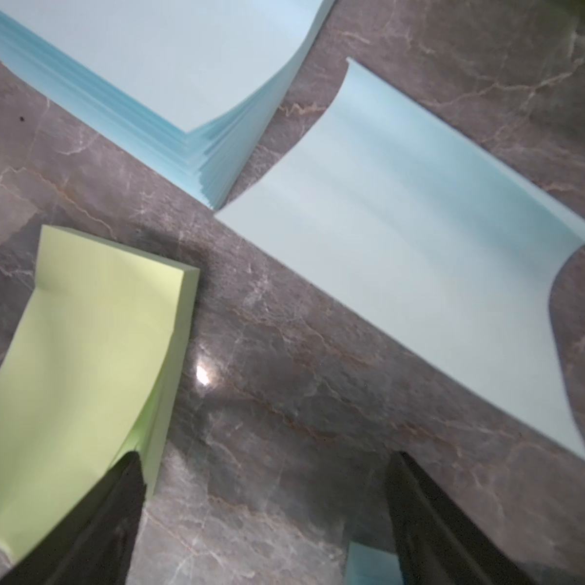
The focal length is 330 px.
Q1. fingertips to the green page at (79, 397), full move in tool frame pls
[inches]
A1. left 2.2 inches / up 0.6 inches / forward 0.4 inches

